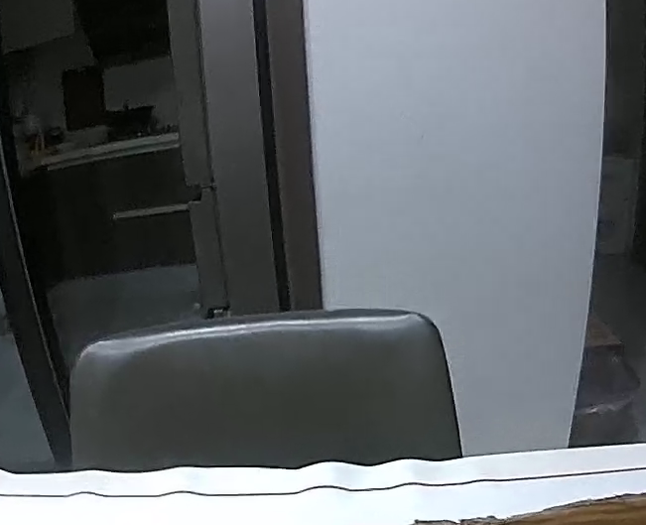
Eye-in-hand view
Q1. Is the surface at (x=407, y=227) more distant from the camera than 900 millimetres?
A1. Yes

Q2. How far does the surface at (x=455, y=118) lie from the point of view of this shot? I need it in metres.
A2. 1.181 metres

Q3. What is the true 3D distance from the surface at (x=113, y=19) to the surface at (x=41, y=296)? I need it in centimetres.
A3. 224.2 centimetres

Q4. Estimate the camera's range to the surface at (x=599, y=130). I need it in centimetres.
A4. 117.5 centimetres

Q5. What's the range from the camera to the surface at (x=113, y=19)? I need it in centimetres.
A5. 311.9 centimetres

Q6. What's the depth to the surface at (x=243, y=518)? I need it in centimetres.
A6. 46.9 centimetres

